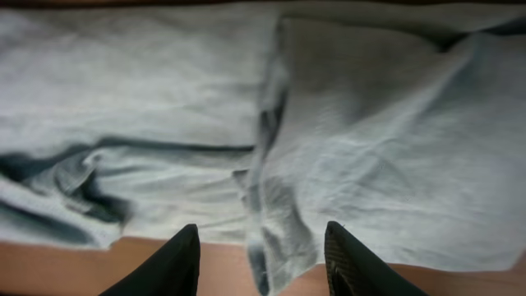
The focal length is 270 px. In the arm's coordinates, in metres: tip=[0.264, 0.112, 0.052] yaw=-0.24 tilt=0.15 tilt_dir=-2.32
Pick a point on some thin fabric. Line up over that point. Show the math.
Thin fabric: at (256, 120)
Going straight down, the gripper lands at: (268, 161)
Error right in the picture ≈ -0.007 m
Error up in the picture ≈ 0.016 m
Picture right, in the arm's axes = (cos(yaw), sin(yaw)) = (cos(-0.24), sin(-0.24)) = (0.971, -0.238)
Picture up, in the arm's axes = (-sin(yaw), cos(yaw)) = (0.238, 0.971)
Move = error right × picture right + error up × picture up = -0.007 × (0.971, -0.238) + 0.016 × (0.238, 0.971) = (-0.003, 0.017) m
Goal = tip + move = (0.264, 0.112) + (-0.003, 0.017) = (0.261, 0.129) m
Length of the move = √((-0.003)² + 0.017²) = 0.017 m
Lined up before moving (within 0.02 m)? 0.017 < 0.02, so yes
